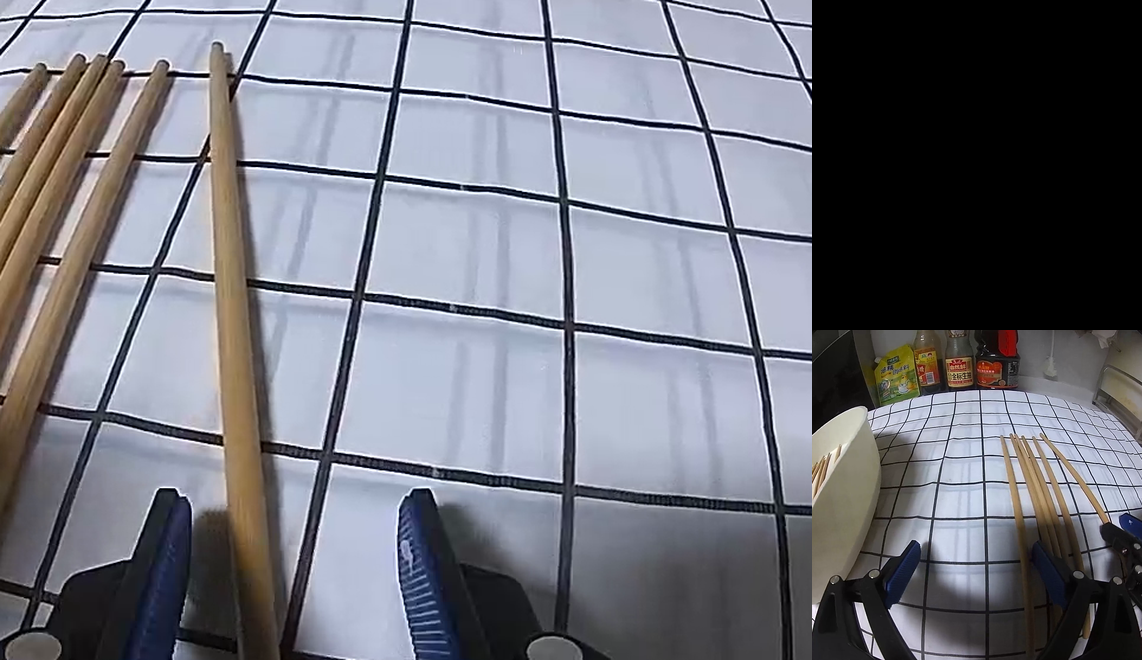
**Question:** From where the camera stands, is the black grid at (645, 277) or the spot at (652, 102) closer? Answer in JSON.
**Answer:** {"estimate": "black grid at (645, 277)"}

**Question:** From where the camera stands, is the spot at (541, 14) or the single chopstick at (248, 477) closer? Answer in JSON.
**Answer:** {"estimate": "single chopstick at (248, 477)"}

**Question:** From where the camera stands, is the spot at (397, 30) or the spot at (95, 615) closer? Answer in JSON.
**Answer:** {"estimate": "spot at (95, 615)"}

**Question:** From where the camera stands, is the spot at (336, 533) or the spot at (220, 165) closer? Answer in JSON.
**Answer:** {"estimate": "spot at (336, 533)"}

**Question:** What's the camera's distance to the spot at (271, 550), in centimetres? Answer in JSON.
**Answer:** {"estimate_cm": 12.5}

